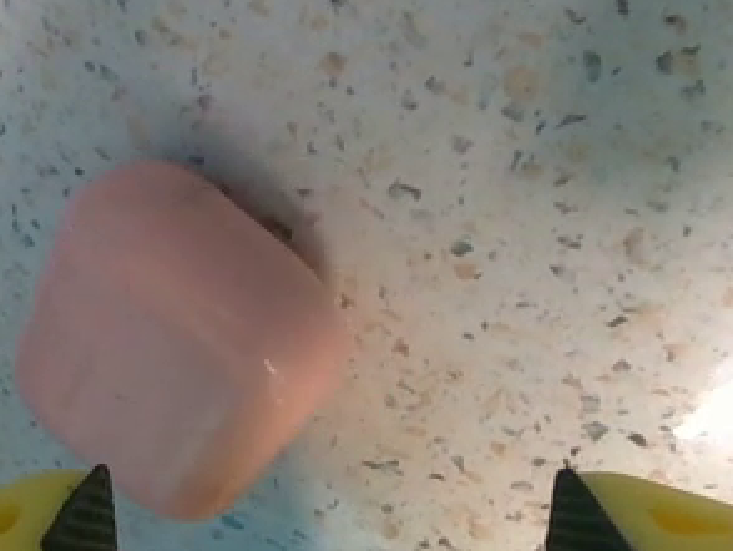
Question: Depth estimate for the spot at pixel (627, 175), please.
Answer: Roughly 11.6 cm

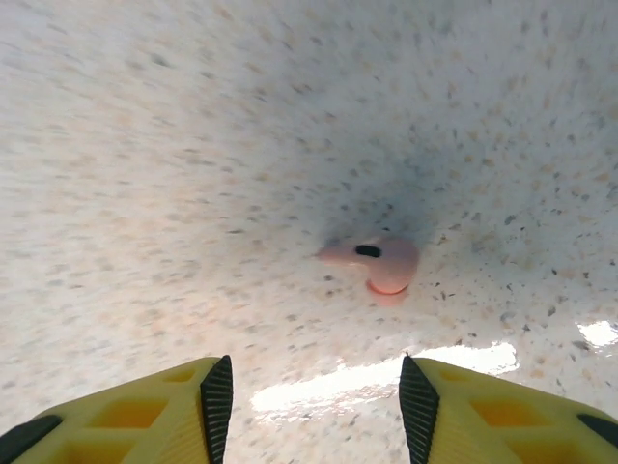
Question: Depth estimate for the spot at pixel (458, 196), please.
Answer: Roughly 11.6 cm

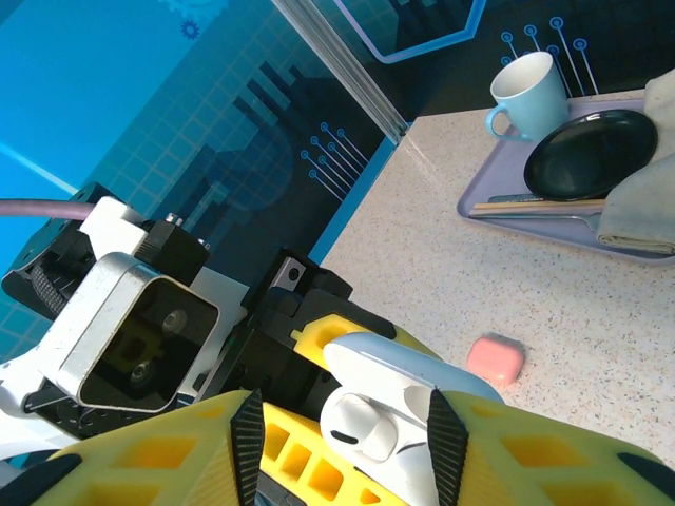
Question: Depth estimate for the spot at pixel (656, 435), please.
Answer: Roughly 34.3 cm

